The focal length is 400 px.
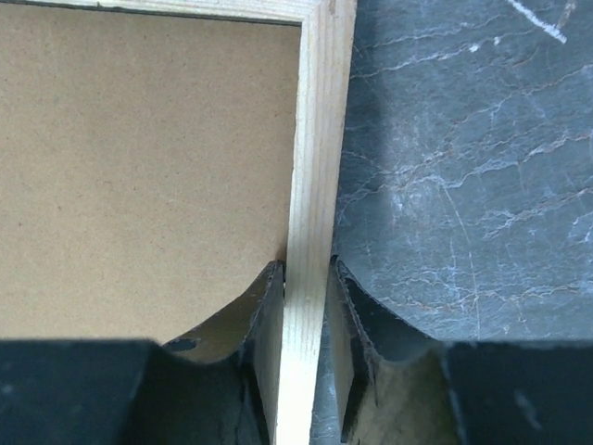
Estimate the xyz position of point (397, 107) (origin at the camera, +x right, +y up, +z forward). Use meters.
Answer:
(0.035, 0.040, 0.137)

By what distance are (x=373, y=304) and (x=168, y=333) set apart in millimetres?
113

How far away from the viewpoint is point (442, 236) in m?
0.152

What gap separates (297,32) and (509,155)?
3.33 inches

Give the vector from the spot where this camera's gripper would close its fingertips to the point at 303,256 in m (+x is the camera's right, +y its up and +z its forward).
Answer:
(-0.001, 0.004, 0.008)

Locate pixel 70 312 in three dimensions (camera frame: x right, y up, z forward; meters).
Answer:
(-0.098, -0.039, 0.177)

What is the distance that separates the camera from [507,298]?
159 millimetres

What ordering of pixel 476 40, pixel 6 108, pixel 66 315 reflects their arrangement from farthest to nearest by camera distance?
pixel 66 315 → pixel 6 108 → pixel 476 40

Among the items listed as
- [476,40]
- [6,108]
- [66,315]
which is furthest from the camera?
[66,315]

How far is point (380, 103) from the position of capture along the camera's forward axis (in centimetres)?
13.7

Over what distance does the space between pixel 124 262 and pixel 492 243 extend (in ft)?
0.483

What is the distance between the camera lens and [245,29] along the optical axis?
13.4cm

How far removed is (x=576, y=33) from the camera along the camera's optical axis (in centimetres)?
12.3

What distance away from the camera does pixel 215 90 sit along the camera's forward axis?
14.1 cm

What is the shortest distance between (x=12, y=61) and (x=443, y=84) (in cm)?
15.0

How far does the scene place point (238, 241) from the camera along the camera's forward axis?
0.161 m

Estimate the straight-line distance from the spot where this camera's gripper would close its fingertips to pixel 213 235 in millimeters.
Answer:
40

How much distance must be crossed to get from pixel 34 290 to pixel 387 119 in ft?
0.531

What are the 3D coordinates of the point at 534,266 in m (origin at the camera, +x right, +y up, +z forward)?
(0.093, -0.017, 0.153)

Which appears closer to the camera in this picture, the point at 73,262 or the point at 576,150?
the point at 576,150

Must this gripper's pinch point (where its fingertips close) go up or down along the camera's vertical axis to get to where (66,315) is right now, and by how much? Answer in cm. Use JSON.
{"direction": "down", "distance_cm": 2.3}

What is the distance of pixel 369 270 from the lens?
16.1 centimetres

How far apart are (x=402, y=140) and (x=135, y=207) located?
104 millimetres

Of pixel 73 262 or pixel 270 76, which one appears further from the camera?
pixel 73 262

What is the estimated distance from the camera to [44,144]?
0.499 ft

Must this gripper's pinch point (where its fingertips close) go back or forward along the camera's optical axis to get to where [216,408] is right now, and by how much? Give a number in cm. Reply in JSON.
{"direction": "back", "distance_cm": 9.5}
